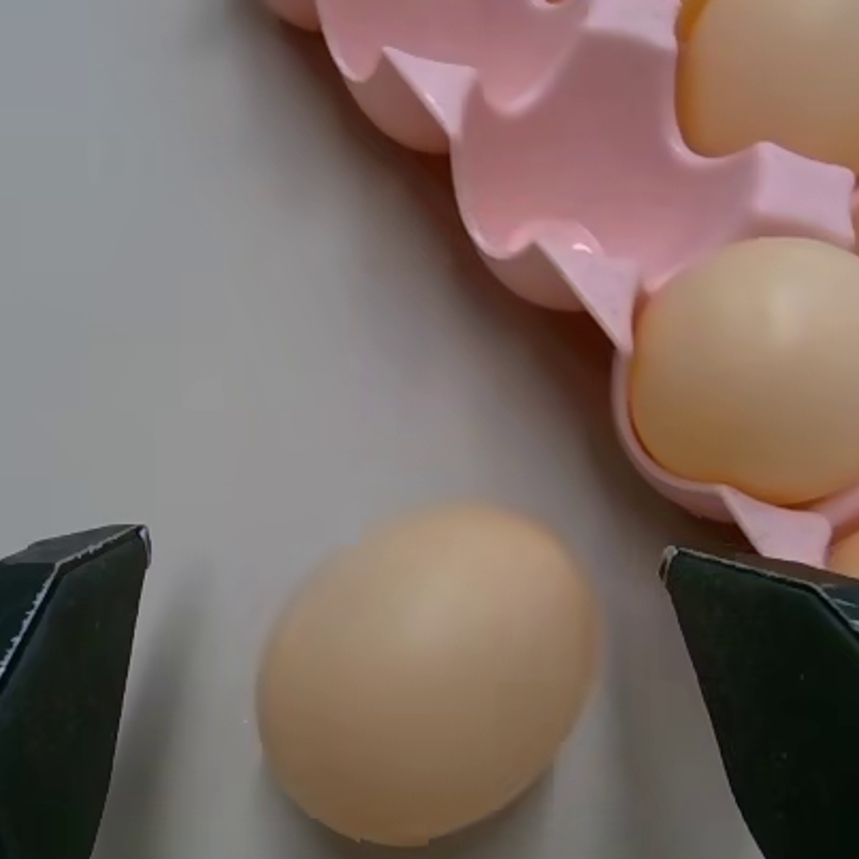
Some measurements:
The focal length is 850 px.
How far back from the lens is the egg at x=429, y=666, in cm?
9.3 cm
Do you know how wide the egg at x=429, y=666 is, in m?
0.044 m
